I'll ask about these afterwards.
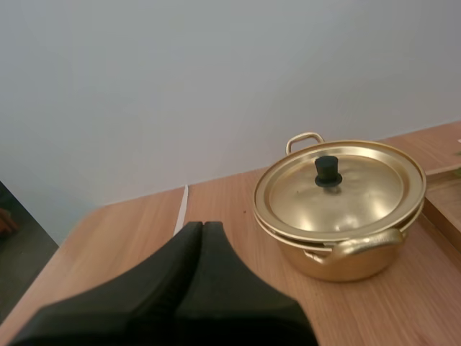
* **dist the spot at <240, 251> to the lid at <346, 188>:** 15.2 centimetres
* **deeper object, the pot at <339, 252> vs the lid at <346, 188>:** The lid
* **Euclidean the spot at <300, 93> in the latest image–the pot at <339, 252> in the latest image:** 30.6 centimetres
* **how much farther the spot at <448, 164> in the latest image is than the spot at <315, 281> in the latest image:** 9.9 centimetres
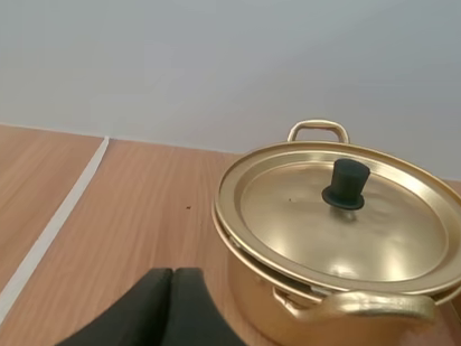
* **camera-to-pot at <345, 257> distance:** 24.5 centimetres
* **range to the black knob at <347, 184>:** 27.2 centimetres
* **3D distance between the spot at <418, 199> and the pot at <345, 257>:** 10.1 centimetres
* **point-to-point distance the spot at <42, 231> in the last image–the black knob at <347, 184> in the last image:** 23.8 centimetres
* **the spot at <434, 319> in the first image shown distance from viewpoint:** 22.6 centimetres
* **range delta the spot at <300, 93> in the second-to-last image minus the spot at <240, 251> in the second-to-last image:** 10.0 centimetres
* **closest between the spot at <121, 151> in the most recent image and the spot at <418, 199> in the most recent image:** The spot at <418, 199> in the most recent image
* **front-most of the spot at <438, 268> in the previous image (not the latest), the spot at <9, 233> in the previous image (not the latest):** The spot at <438, 268> in the previous image (not the latest)
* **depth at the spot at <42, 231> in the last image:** 34.4 centimetres
